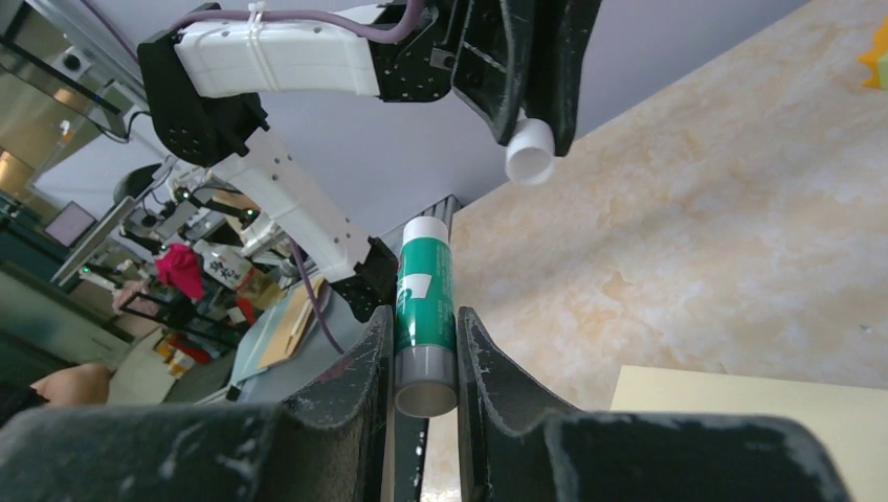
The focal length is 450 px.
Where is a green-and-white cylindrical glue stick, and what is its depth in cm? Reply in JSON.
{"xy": [426, 387], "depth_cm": 12.0}
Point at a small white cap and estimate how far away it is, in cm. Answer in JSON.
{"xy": [531, 145], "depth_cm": 17.9}
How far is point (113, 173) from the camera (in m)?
2.950
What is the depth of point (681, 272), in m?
0.432
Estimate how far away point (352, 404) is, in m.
0.074
